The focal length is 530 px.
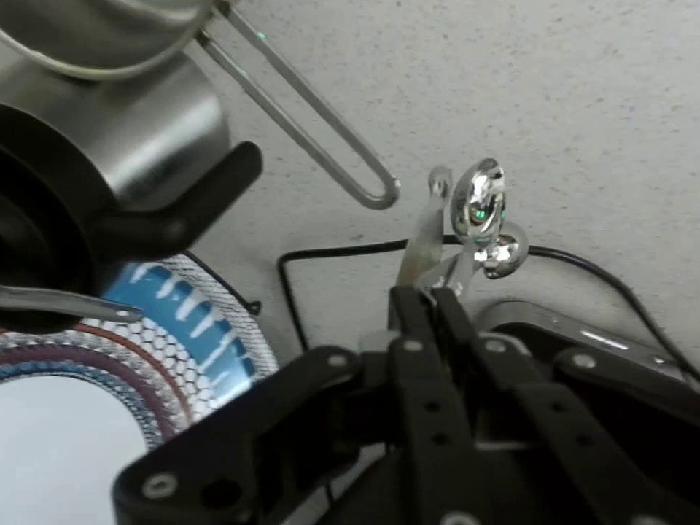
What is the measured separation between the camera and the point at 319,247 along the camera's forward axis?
0.451 meters

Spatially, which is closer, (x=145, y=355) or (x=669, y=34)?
(x=669, y=34)

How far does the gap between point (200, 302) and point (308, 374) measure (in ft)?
1.279

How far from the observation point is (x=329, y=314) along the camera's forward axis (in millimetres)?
490

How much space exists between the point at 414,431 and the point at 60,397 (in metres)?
0.435

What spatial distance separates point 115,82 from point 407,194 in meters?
0.214

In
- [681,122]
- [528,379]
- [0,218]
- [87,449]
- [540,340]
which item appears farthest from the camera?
[87,449]

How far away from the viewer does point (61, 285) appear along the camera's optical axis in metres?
0.278

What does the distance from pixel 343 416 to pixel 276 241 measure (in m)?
0.344

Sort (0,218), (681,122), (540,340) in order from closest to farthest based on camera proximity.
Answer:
(0,218)
(681,122)
(540,340)

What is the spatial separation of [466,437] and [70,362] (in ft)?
1.400

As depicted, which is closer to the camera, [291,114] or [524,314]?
[291,114]

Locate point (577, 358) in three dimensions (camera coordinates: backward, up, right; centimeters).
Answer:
(-12.2, -2.1, 5.1)

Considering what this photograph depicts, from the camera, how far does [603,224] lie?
398 millimetres

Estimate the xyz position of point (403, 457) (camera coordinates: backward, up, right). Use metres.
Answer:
(-0.087, -0.032, 0.009)

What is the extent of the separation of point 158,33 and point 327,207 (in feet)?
0.563

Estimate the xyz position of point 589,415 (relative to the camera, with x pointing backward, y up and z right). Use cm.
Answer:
(-9.6, -2.7, 4.2)

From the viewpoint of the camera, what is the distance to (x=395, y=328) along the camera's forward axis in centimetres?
14.9

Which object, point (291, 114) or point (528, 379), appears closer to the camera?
point (528, 379)

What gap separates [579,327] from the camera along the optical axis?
439 mm

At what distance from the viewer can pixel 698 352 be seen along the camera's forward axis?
17.64 inches

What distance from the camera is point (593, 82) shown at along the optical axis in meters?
0.343

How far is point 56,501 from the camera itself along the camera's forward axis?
44.8 cm
